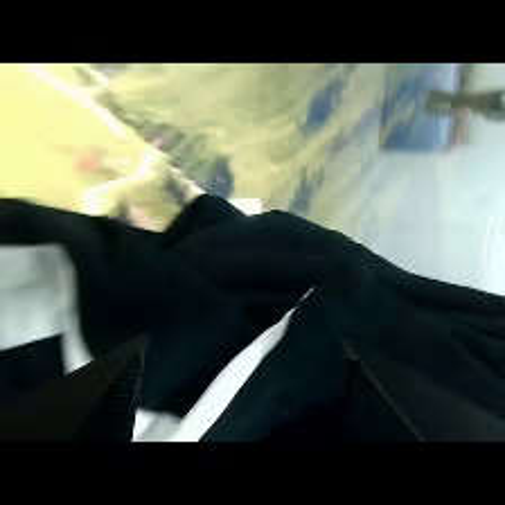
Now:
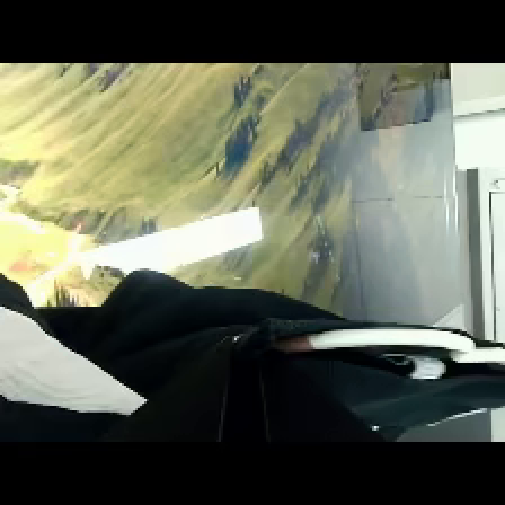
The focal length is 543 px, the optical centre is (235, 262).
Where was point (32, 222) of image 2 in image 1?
[114, 121]
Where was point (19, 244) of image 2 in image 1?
[95, 141]
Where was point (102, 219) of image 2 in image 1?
[182, 141]
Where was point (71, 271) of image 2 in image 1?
[136, 187]
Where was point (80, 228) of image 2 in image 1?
[159, 143]
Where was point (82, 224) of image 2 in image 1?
[162, 139]
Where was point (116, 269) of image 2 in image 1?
[182, 199]
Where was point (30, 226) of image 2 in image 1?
[111, 125]
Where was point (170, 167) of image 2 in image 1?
[256, 106]
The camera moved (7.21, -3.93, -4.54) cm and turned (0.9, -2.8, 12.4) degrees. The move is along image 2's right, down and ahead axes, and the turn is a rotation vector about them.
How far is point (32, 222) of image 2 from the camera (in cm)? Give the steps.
Match in image 1: (114, 121)
Lens distortion: small
With the camera's turn undone = (114, 121) rotated by (-0.9, 2.8, -12.4) degrees = (116, 157)
Disparity in x = 116 − 32 = 84 px
Pixels from centre = 116 − 235 = -119 px
Depth = (focal length × move right − pixels from centre × move ahead) ÷ disparity = (543 × 7.21 − (-119) × (-4.54)) ÷ 84 = (3915.03 − 540.26) ÷ 84 = 3374.77 ÷ 84 = 40.2 cm
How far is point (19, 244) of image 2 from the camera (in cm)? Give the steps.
Match in image 1: (95, 141)
Lens distortion: small
With the camera's turn undone = (95, 141) rotated by (-0.9, 2.8, -12.4) degrees = (102, 181)
Disparity in x = 102 − 19 = 83 px
Pixels from centre = 102 − 235 = -133 px
Depth = (focal length × move right − pixels from centre × move ahead) ÷ disparity = (543 × 7.21 − (-133) × (-4.54)) ÷ 83 = (3915.03 − 603.82) ÷ 83 = 3311.21 ÷ 83 = 39.9 cm
